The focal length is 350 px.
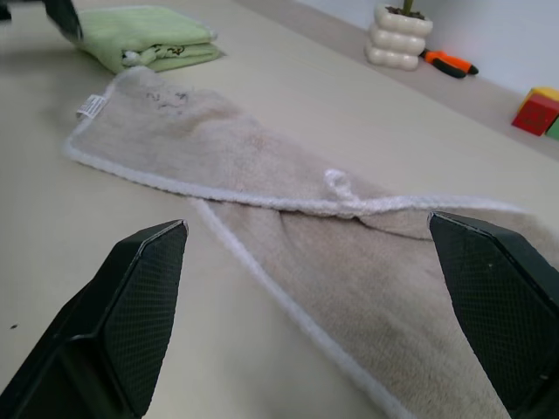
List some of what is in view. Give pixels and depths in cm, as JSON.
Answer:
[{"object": "tag", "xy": [90, 106], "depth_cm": 34.5}]

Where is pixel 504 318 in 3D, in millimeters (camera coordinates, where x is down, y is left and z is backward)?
(22, -47, -70)

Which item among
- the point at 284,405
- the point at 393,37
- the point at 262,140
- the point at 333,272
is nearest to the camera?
the point at 284,405

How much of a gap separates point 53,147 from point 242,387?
0.253 meters

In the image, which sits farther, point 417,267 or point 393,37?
point 393,37

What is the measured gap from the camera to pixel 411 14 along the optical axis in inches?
22.73

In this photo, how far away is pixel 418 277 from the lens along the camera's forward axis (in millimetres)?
239

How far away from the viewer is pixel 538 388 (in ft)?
0.204

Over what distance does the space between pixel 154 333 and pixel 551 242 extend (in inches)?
13.16

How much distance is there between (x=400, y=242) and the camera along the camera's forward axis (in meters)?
0.262

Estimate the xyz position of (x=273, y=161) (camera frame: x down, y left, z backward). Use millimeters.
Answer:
(-45, 1, -316)

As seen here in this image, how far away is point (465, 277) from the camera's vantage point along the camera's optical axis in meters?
0.084

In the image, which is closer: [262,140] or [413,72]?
[262,140]

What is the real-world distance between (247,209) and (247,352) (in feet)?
0.368

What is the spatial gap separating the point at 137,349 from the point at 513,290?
0.075 m

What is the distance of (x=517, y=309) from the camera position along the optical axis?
67 mm

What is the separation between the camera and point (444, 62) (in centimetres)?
59.6

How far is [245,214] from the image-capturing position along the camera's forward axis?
26.2 centimetres
